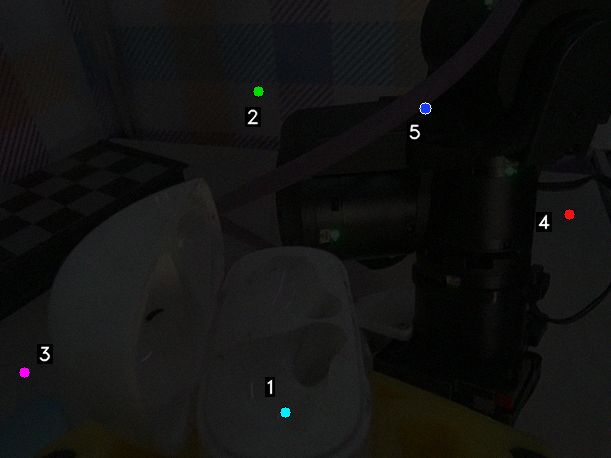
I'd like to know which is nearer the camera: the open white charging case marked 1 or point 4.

open white charging case marked 1

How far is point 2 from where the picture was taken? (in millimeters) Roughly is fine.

745

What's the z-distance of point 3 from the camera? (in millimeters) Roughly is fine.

385

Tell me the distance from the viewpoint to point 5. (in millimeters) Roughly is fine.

215

